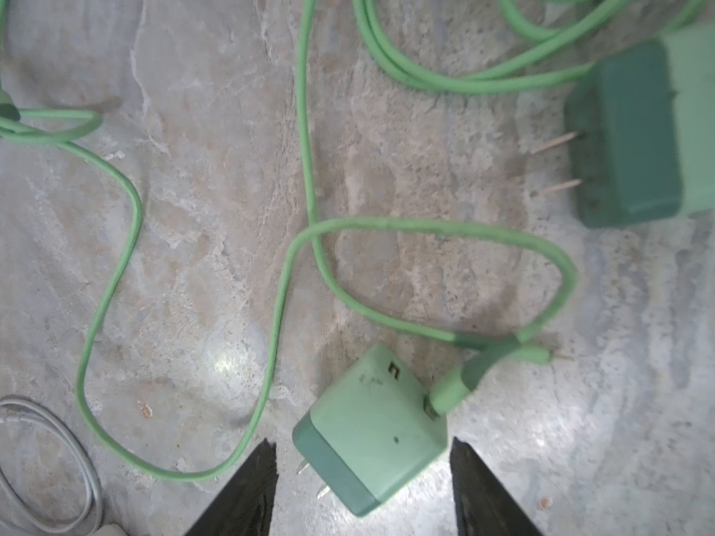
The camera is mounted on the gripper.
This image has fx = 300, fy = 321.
If the gripper were directly over the green charger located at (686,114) but should be over the plug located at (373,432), which way should it shift to correct the error, right or left?
A: right
B: left
=> B
Which of right or left would make the claim 'the green charger isn't on the gripper's ___' a lie, judging by the camera view?
A: left
B: right
=> B
Scrolling through this picture from its lower end, which of the green charger or the plug do you come across first?
A: the plug
B: the green charger
=> A
